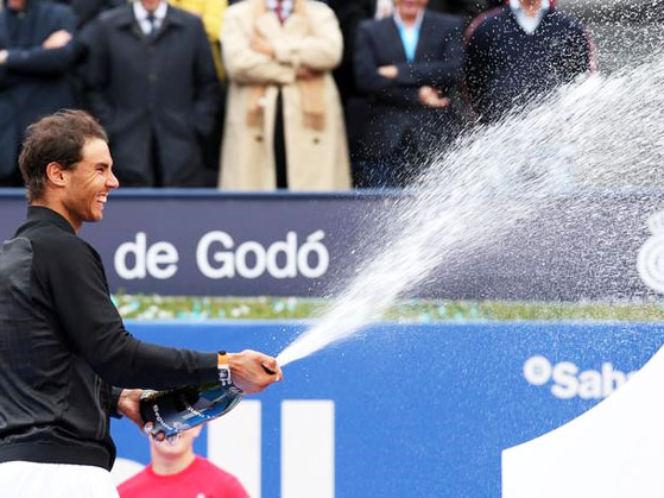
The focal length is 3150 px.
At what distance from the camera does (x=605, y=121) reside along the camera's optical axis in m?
16.7

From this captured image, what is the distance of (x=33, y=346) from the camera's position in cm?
915

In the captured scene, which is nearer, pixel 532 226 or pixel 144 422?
pixel 144 422

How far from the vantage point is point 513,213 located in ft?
48.3

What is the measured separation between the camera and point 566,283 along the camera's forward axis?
14.5m

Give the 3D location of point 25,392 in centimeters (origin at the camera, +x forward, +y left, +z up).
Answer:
(916, 89, -42)

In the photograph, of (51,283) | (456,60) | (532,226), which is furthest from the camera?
(456,60)

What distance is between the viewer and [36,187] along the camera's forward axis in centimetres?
943

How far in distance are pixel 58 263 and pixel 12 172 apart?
1017 centimetres

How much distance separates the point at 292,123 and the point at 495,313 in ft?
14.1

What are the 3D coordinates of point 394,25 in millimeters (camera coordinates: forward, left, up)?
(18626, -372, 1318)

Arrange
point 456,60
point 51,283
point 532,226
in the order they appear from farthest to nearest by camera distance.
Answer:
point 456,60, point 532,226, point 51,283

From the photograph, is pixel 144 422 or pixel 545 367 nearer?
pixel 144 422

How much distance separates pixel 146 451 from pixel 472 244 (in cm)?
281

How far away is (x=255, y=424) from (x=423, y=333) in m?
0.77

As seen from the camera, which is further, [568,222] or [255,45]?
[255,45]

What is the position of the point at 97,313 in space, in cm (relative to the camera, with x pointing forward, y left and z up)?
(902, 67, -18)

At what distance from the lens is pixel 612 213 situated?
15175mm

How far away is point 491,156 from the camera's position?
16174mm

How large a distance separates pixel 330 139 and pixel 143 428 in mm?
8749

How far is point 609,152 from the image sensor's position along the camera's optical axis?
1677 cm

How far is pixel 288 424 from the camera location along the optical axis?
41.5ft

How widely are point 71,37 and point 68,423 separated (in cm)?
991
